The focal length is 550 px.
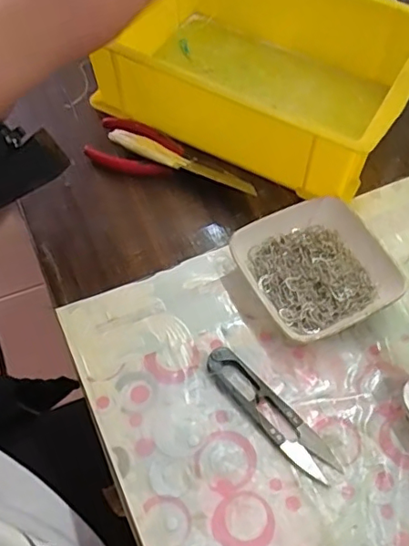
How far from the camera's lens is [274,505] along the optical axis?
11.98 inches

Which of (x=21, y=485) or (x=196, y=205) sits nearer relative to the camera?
(x=21, y=485)

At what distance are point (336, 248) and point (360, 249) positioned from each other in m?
0.02

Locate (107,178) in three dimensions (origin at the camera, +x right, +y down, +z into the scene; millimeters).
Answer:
(-75, -74, 442)

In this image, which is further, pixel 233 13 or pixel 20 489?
pixel 233 13

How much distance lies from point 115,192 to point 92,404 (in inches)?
6.67

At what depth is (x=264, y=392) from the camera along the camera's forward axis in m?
0.34

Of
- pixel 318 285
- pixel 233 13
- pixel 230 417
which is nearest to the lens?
pixel 230 417

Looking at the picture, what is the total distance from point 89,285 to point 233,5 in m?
0.32

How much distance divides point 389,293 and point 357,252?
4.1 cm

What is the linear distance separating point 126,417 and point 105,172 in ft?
0.66

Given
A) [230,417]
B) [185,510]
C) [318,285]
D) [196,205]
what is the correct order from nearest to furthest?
[185,510] < [230,417] < [318,285] < [196,205]

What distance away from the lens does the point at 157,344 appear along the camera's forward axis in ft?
1.17

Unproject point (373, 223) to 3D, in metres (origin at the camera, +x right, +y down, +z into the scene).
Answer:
(0.131, -0.038, 0.419)

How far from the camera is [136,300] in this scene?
0.38 meters

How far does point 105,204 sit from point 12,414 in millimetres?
187

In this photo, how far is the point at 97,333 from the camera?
0.36 metres

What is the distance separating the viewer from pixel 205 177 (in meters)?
0.42

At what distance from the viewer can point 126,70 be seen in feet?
1.39

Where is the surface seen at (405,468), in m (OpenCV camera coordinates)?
(0.119, 0.115, 0.314)

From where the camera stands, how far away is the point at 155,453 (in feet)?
1.04

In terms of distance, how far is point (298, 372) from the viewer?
347mm

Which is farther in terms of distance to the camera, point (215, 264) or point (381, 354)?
point (215, 264)
